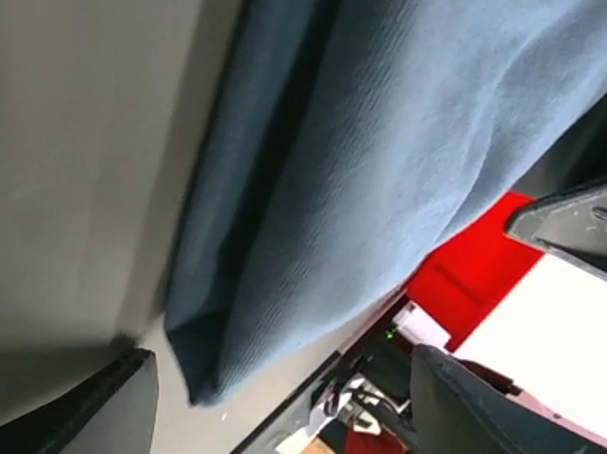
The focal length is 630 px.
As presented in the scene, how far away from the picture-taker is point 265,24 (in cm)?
9.0

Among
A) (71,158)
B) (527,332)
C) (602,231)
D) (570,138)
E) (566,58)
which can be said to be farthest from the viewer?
(527,332)

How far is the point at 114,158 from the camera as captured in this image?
0.087m

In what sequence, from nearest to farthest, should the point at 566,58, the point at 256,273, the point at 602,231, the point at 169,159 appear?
the point at 169,159, the point at 256,273, the point at 566,58, the point at 602,231

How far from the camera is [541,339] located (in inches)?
35.04

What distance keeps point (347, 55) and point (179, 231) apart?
46 millimetres

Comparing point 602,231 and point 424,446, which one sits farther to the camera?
point 602,231

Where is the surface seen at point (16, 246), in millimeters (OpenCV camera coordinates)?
(-38, 3, 81)

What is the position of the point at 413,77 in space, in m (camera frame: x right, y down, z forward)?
(0.018, -0.024, 0.105)

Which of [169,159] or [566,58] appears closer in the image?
[169,159]

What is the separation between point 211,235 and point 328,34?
1.70 inches

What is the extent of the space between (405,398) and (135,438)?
51.8 cm

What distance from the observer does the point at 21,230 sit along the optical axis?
8.0cm

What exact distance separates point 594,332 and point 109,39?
0.908 meters

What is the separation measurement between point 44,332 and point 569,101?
15.6 centimetres

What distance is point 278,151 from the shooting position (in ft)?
0.378

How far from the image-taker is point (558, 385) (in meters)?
0.884

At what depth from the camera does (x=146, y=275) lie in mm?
121

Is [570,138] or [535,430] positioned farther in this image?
[570,138]

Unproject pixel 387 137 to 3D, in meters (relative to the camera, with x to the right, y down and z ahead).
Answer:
(0.014, -0.015, 0.109)

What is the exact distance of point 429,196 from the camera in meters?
0.149

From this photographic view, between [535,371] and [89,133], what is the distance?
0.918 m

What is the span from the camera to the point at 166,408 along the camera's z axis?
20.0 cm
